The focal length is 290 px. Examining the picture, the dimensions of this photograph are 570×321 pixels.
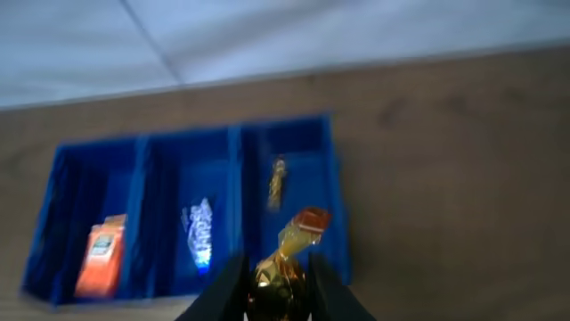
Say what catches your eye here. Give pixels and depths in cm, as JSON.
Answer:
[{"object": "gold candy", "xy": [295, 236], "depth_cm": 8.6}]

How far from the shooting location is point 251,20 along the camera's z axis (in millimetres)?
328

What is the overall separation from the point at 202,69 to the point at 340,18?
0.191 metres

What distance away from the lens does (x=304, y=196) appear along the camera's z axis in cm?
34.5

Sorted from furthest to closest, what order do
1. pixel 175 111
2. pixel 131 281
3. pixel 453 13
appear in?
pixel 175 111, pixel 453 13, pixel 131 281

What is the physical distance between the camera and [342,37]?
368 millimetres

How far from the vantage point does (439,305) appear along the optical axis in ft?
0.945

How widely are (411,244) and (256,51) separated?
295 millimetres

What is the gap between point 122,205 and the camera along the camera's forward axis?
0.359m

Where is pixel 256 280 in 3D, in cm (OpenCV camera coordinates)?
(-0.7, 3.2, 7.9)

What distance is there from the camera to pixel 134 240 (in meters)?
0.265

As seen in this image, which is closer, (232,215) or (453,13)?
(232,215)

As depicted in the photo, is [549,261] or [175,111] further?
[175,111]

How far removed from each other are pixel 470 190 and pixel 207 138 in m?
0.302

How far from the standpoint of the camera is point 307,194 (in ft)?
1.135

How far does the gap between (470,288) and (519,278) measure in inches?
1.94

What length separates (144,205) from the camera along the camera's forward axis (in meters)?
0.284

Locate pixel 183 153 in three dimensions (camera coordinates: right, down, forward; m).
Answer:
(-0.118, -0.011, 0.342)
